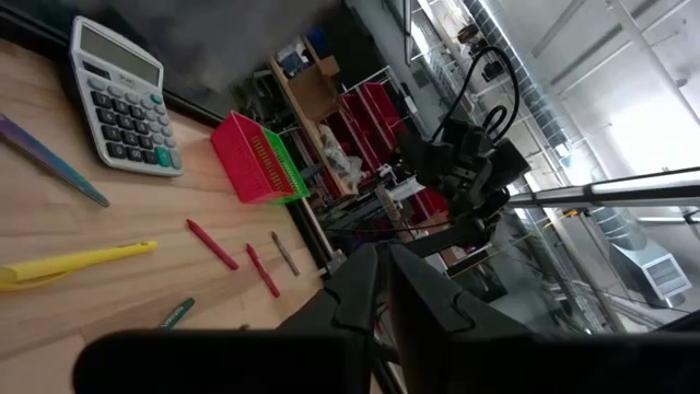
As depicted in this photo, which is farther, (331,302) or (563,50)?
(563,50)

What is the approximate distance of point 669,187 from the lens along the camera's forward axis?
7.147ft

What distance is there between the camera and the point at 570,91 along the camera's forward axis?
3.58m

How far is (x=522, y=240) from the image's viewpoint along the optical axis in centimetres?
480.7

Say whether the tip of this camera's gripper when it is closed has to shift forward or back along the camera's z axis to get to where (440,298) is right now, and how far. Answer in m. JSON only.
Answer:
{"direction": "back", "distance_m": 0.040}

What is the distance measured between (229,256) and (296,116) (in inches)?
81.40

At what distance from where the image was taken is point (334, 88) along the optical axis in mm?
2438

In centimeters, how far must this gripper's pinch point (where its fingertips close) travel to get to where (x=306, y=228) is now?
67.2

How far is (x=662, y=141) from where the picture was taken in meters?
2.89

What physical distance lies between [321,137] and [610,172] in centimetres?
299.5

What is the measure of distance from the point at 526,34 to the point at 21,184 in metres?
4.47

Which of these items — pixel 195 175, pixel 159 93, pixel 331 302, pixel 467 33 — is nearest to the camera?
pixel 331 302

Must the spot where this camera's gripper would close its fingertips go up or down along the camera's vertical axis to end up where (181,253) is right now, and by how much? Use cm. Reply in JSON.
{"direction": "down", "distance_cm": 3.5}

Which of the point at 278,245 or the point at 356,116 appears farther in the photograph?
the point at 356,116

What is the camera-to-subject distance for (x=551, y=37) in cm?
348.4

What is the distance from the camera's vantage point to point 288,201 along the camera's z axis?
2.495ft

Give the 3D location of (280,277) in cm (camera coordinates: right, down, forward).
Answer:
(-11.2, 12.1, 55.3)

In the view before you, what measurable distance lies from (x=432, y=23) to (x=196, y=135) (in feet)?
15.90

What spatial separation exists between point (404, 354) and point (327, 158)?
2256 mm

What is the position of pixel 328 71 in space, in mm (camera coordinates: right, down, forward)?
(-161, -869, 2396)

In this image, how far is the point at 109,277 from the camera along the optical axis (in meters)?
0.27

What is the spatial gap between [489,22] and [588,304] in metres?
3.57

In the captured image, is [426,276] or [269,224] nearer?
[426,276]

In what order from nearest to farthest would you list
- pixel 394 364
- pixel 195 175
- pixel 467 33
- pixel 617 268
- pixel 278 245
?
pixel 195 175 < pixel 278 245 < pixel 394 364 < pixel 617 268 < pixel 467 33

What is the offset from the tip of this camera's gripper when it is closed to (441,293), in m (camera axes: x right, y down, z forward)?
(0.008, 0.000, -0.038)

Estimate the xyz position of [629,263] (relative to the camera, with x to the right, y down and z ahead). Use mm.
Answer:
(2823, 643, 3567)

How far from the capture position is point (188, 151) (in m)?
0.48
